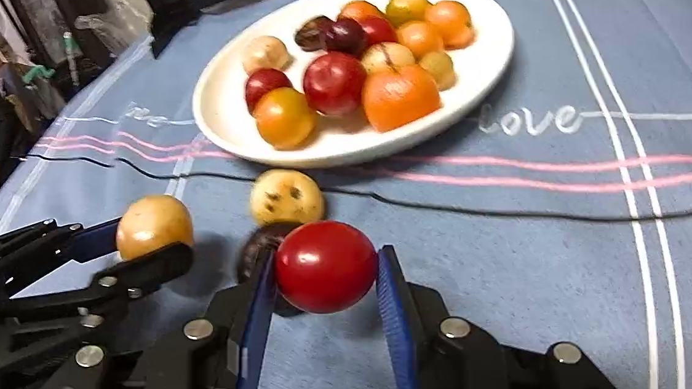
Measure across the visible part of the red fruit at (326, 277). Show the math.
True span ≈ 3.0 cm
Edge pixels: (326, 220), (326, 313)
Span in the image = 313 − 220 = 93 px
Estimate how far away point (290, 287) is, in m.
0.11
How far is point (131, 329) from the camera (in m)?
0.19
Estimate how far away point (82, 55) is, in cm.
138.2
